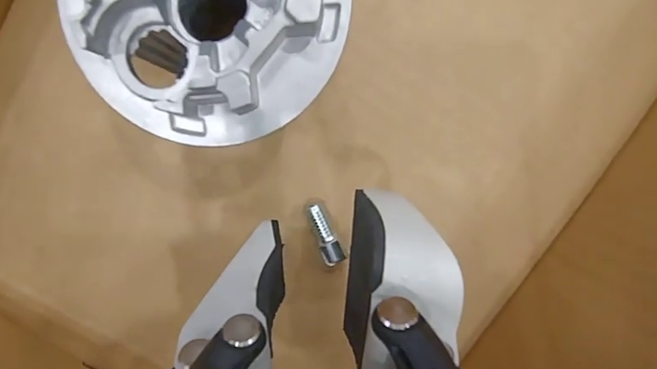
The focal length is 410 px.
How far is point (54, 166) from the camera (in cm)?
13.7
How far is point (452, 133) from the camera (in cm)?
14.0
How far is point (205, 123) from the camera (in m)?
0.085
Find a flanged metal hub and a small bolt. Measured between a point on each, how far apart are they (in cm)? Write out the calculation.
Flanged metal hub: at (202, 9), depth ≈ 8.3 cm
Small bolt: at (323, 242), depth ≈ 14.2 cm
Gap in the image plane ≈ 5.9 cm
Depth gap = 14.2 - 8.3 = 5.9 cm
Total distance = √(gap in the image plane² + depth gap²) = √(5.9² + 5.9²) = 8.3 cm
